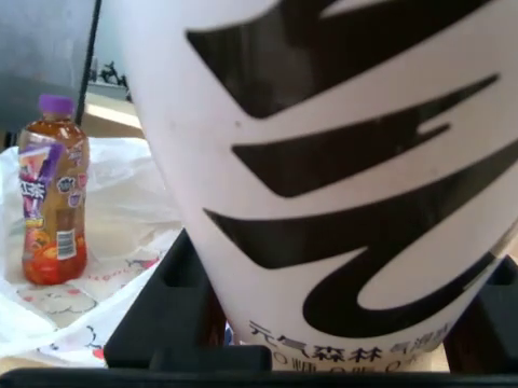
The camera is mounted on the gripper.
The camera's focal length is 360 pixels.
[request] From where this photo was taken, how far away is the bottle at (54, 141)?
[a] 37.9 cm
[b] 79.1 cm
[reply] [a]
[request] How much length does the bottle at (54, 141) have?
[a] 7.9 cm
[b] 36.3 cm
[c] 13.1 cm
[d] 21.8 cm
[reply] [d]
